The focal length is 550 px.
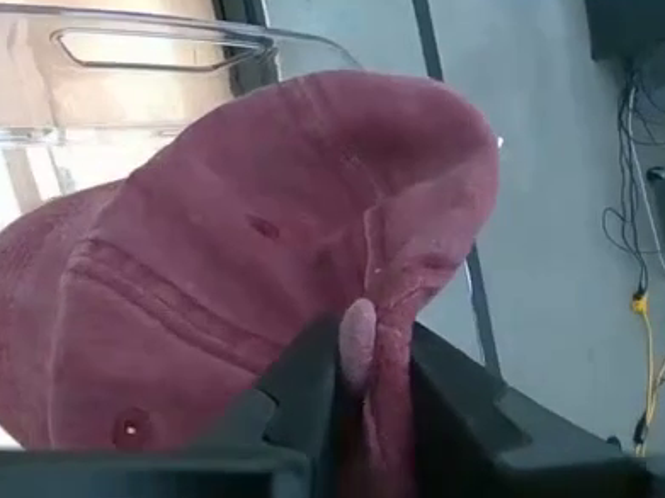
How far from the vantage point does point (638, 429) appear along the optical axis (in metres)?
2.537

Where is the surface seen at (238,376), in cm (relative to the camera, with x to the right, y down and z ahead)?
(-2.0, 2.7, 11.5)

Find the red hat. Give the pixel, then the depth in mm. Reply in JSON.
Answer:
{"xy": [221, 294], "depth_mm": 119}

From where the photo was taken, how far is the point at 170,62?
0.947 ft

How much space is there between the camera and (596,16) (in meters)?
2.460

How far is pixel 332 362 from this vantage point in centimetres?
8.5

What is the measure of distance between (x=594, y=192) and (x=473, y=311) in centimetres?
96.9

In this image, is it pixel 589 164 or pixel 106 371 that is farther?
pixel 589 164

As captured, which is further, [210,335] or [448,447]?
[210,335]

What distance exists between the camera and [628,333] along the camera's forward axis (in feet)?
8.291

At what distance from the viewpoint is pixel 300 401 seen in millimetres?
71

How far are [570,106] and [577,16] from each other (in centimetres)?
42.3

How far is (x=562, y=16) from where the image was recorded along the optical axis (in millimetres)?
2355

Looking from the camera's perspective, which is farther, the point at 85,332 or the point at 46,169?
the point at 46,169

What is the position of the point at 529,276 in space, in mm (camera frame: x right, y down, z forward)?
(721, 100, 2076)

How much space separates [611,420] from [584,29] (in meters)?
1.679

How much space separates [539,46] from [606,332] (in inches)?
47.72

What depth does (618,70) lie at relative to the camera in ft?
8.638
